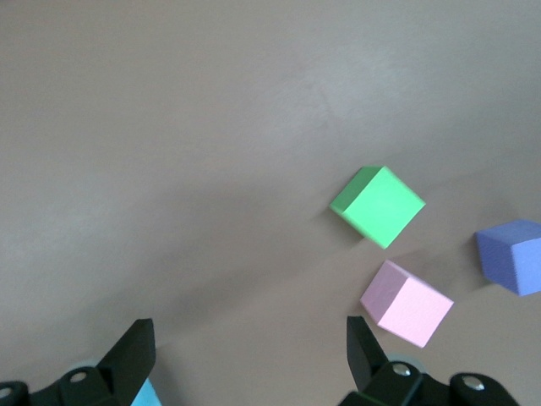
Sorting the loose pink cube at (x=407, y=303) and the violet-blue cube at (x=511, y=256) by pixel x in ascending order, which comes first, the violet-blue cube at (x=511, y=256) or the loose pink cube at (x=407, y=303)?
[A] the violet-blue cube
[B] the loose pink cube
Answer: B
Which is nearer to bumping into the bottom border of the picture: the green cube at (x=378, y=205) or the loose pink cube at (x=407, y=303)?
[A] the loose pink cube
[B] the green cube
Answer: A
Turning the camera which way, left or right, would fail to move the green cube at (x=378, y=205) toward the centre of the frame?
[A] left
[B] right
Answer: A
If the photo were rotated 90 degrees clockwise, would the green cube at (x=378, y=205) appear above or below the violet-blue cube at (x=511, y=256)?
[A] below
[B] above
Answer: B
Which side edge, left or right, could the loose pink cube at (x=407, y=303) reach only after the longer sideways trip?
[A] right
[B] left
Answer: B
